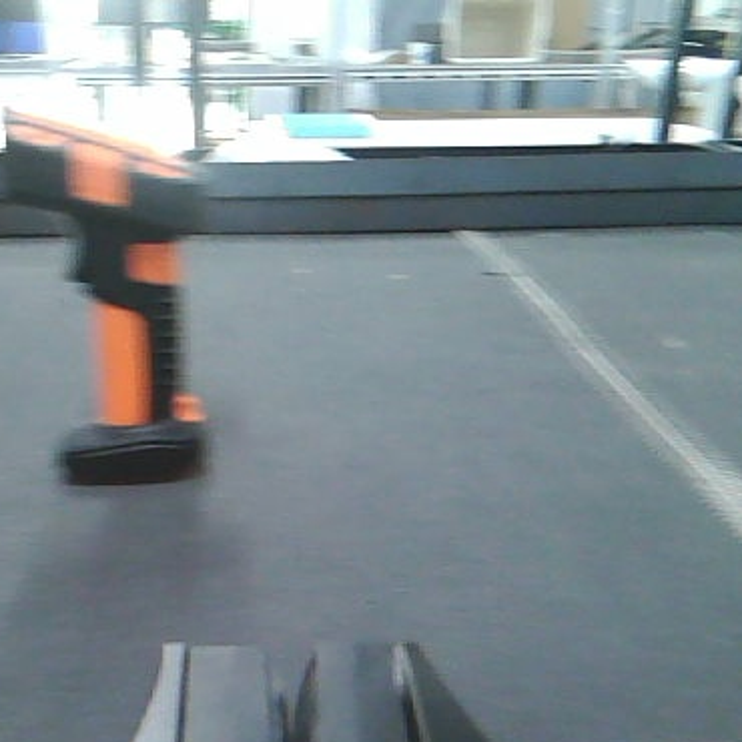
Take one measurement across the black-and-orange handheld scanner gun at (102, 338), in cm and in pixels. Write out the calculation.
Real size ≈ 17.3 cm
Endpoints: (101, 132), (104, 481)
Apparent size = √((104 - 101)² + (481 - 132)²) = 349 px
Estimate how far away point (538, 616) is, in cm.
39.8
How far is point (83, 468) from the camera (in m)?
0.504
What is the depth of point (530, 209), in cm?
108.3
